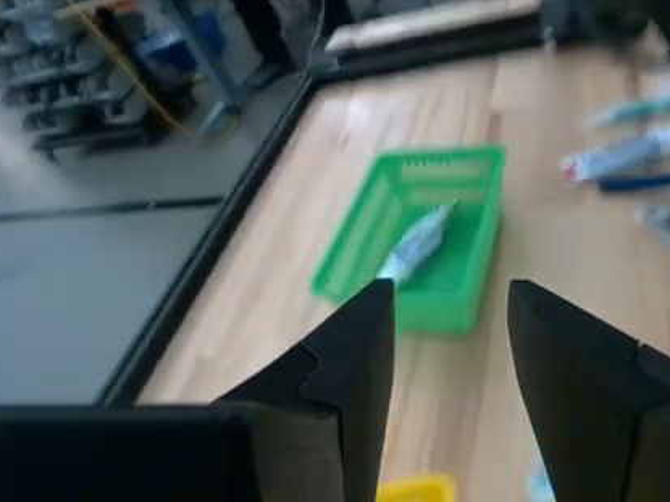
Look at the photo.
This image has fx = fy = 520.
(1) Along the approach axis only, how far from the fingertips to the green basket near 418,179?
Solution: Around 13.0 in
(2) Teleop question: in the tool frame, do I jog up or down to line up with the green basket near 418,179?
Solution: Down
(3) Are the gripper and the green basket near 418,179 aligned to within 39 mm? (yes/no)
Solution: No
